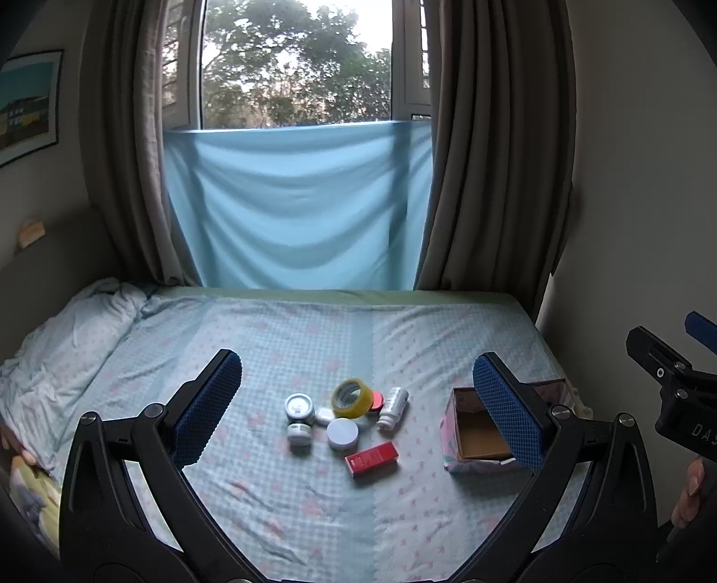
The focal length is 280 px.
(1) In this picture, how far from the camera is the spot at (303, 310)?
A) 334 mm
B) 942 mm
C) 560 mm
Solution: B
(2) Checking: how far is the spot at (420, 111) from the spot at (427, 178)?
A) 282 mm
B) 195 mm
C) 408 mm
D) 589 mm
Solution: A
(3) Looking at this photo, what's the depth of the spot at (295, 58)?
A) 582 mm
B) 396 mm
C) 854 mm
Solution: C
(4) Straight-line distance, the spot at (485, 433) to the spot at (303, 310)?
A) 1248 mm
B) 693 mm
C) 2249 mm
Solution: B
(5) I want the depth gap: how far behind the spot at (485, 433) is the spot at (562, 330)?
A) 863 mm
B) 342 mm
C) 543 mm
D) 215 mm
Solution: B
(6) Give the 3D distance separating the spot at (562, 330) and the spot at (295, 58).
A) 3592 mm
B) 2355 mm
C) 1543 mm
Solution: C
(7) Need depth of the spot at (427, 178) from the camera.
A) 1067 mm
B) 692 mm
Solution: A
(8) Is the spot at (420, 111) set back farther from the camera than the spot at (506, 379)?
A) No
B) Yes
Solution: B
